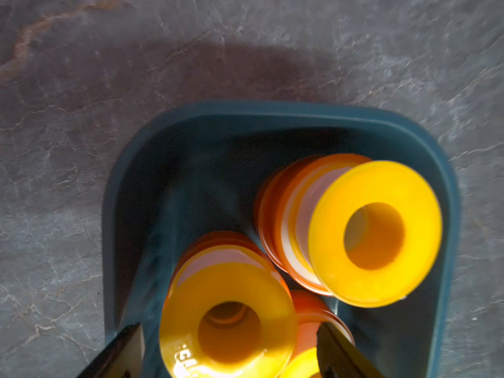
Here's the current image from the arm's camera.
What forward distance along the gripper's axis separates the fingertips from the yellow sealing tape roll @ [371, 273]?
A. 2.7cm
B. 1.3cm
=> B
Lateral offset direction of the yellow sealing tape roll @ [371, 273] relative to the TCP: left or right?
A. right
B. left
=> A
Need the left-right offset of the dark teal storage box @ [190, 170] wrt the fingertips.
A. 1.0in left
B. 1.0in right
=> A
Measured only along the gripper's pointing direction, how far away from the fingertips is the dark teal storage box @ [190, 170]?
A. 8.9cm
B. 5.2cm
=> A
